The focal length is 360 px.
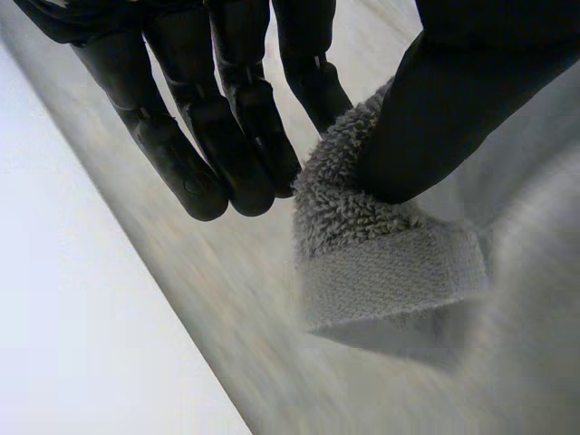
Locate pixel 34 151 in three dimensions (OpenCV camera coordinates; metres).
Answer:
(-0.459, -0.123, 0.632)

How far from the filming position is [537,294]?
1.456 feet

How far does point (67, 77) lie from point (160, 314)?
0.512 m

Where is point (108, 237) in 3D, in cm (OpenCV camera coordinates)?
(-30.7, 2.9, 59.6)

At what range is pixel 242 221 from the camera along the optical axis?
56.4 centimetres

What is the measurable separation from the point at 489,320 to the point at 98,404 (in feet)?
1.823

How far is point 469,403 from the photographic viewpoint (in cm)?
44.4

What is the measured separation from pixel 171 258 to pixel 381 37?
50.0 cm

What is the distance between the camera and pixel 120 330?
1.793 feet

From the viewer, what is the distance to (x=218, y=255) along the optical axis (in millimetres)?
567

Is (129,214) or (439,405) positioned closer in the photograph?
(439,405)

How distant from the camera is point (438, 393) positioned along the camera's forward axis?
0.456 m

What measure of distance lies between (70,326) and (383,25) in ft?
2.251

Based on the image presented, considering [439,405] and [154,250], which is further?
[154,250]

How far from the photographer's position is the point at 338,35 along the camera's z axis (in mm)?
596

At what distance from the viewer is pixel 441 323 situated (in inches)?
18.44

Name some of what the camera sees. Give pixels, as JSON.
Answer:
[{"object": "towel", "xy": [380, 262]}]
